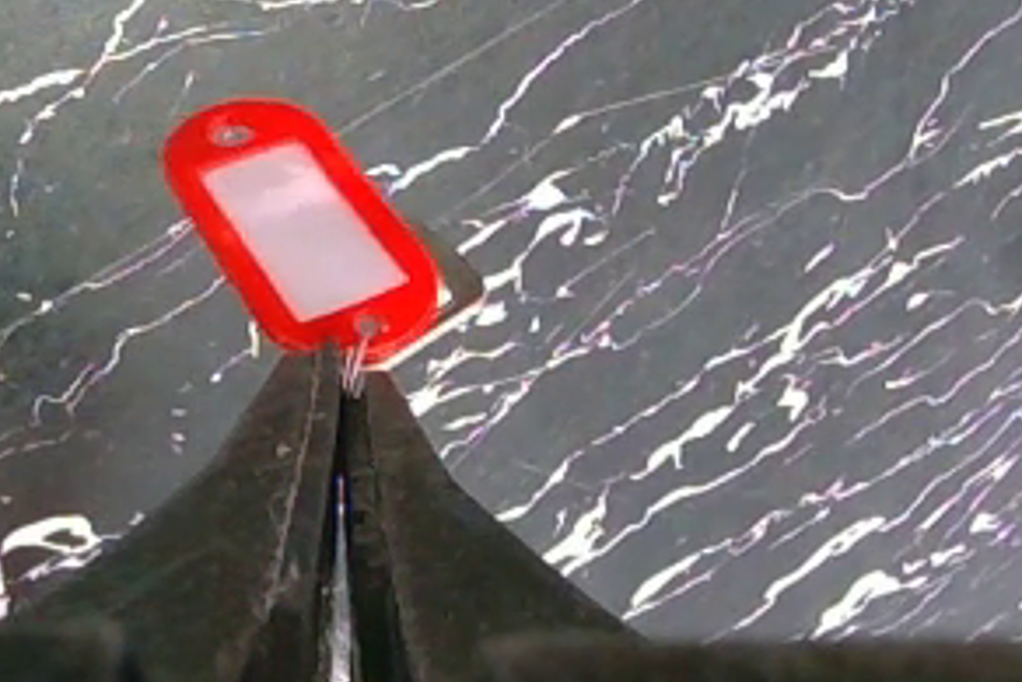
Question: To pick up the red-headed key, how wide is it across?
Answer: 21 millimeters

